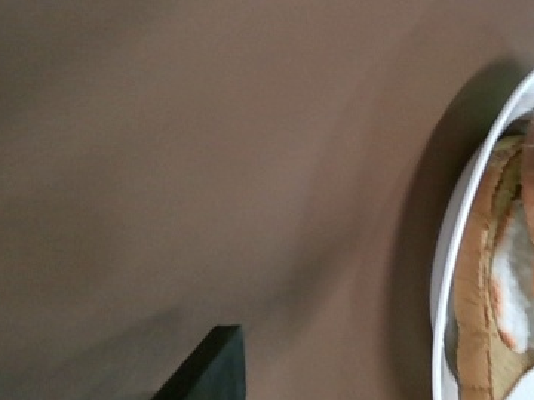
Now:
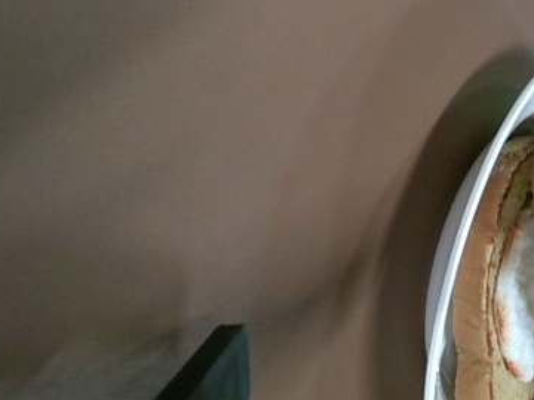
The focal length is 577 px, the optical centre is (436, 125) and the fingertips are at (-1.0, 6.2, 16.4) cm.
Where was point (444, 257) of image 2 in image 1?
[445, 243]
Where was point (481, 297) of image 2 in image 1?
[478, 276]
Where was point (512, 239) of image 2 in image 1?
[504, 226]
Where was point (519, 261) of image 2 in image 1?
[511, 245]
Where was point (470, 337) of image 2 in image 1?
[470, 311]
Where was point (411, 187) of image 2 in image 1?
[416, 181]
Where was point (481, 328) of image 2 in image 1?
[479, 303]
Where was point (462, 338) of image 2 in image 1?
[462, 313]
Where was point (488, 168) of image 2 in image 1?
[482, 164]
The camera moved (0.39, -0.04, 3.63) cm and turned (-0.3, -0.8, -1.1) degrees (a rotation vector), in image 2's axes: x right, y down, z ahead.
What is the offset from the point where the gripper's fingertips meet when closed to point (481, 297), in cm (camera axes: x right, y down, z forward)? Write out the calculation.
Match in image 1: (478, 276)
Lens distortion: small
Without the rotation = (478, 276) rotated by (0.3, 0.8, 1.1) degrees = (483, 274)
Shift in y = 274 − 297 = -23 px
Pixels from centre = 274 − 125 = 149 px
Depth = (focal length × move down − pixels from centre × move ahead) ÷ shift = (577 × (-0.04) − 149 × 3.63) ÷ (-23) = (-23.08 − 540.87) ÷ (-23) = -563.95 ÷ (-23) = 24.5 cm
Right of the camera = (x − centre x) × depth ÷ focal length = (481 − 436) × 24.5 ÷ 577 = 1.9 cm
Down from the camera = (y − centre y) × depth ÷ focal length = (297 − 125) × 24.5 ÷ 577 = 7.3 cm
Offset = (right, down, depth) − fingertips = (1.9, 7.3, 24.5) − (-1.0, 6.2, 16.4) = (2.9, 1.1, 8.1) cm
Between the fingers? no
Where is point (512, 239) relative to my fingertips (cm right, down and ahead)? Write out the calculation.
Match in image 1: (504, 226)
Lens distortion: small
Without the rotation = (504, 226) rotated by (0.3, 0.8, 1.1) degrees = (510, 224)
Shift in y = 224 − 239 = -15 px
Pixels from centre = 224 − 125 = 99 px
Depth = (focal length × move down − pixels from centre × move ahead) ÷ shift = (577 × (-0.04) − 99 × 3.63) ÷ (-15) = (-23.08 − 359.37) ÷ (-15) = -382.45 ÷ (-15) = 25.5 cm
Right of the camera = (x − centre x) × depth ÷ focal length = (512 − 436) × 25.5 ÷ 577 = 3.4 cm
Down from the camera = (y − centre y) × depth ÷ focal length = (239 − 125) × 25.5 ÷ 577 = 5.0 cm
Offset = (right, down, depth) − fingertips = (3.4, 5.0, 25.5) − (-1.0, 6.2, 16.4) = (4.4, -1.2, 9.1) cm
Between the fingers? no
